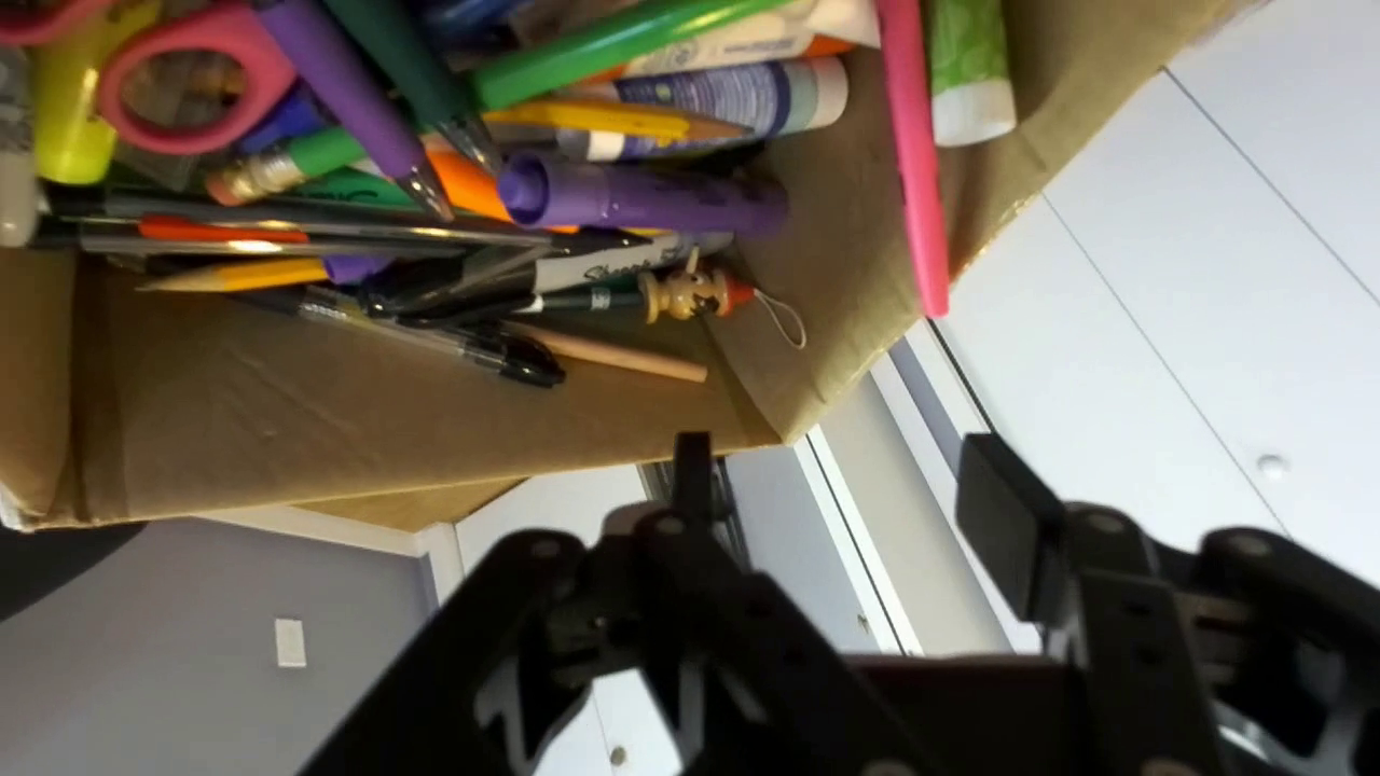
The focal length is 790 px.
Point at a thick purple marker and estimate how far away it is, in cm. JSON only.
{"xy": [647, 196], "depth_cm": 22.3}
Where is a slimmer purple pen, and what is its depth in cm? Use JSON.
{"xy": [340, 93], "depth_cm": 15.8}
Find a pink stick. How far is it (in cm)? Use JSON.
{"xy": [915, 163], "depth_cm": 18.8}
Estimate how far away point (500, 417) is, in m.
0.254
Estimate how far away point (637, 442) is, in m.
0.275
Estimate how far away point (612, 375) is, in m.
0.281
